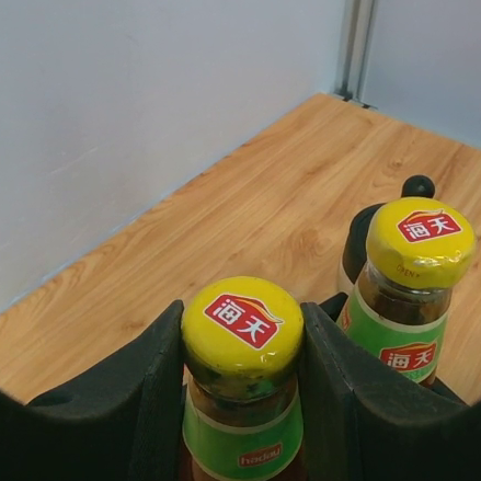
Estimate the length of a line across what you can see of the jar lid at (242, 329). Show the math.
True span ≈ 3.2 cm
Edges: (242, 276), (242, 399)
Apparent span = 399 - 276 = 123 px
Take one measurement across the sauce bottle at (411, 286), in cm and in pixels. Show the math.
True span ≈ 3.0 cm
Edges: (363, 270), (449, 299)
Apparent span = √((449 - 363)² + (299 - 270)²) = 91 px
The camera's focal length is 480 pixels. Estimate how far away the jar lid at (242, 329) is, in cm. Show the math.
Depth = focal length · true span / apparent span = 480 · 3.2 / 123 = 12.5 cm
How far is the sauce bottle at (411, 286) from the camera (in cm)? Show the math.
Depth = focal length · true span / apparent span = 480 · 3.0 / 91 = 15.8 cm
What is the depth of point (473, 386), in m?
0.321
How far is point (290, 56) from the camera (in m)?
0.530
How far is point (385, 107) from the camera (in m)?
0.656
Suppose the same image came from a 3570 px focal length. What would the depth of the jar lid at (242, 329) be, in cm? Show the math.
Depth = focal length · true span / apparent span = 3570 · 3.2 / 123 = 92.9 cm
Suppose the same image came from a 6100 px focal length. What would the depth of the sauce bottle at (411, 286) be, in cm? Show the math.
Depth = focal length · true span / apparent span = 6100 · 3.0 / 91 = 201.1 cm
